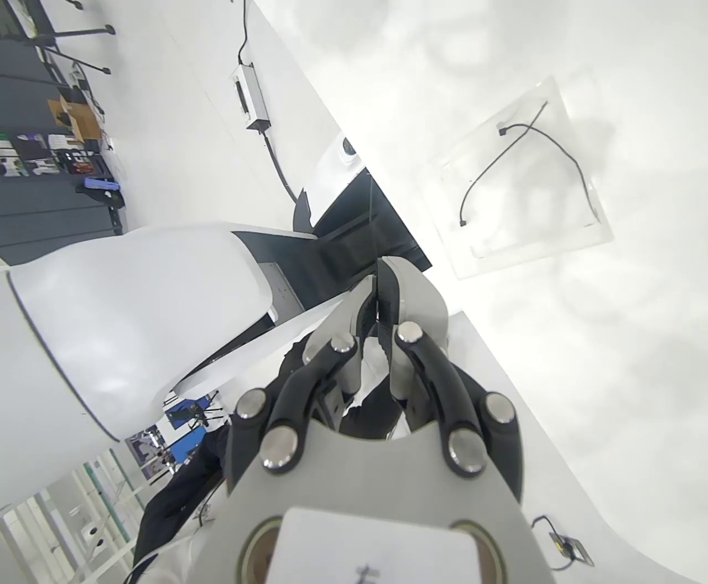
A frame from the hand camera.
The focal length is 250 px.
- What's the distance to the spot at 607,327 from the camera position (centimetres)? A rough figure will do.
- 18 cm
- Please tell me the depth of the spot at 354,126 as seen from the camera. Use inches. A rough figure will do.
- 10 in
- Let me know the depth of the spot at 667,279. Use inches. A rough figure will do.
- 6 in
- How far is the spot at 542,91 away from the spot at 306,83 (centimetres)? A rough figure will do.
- 121 cm
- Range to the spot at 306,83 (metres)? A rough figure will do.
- 1.06 m
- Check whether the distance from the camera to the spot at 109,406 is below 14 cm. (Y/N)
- N
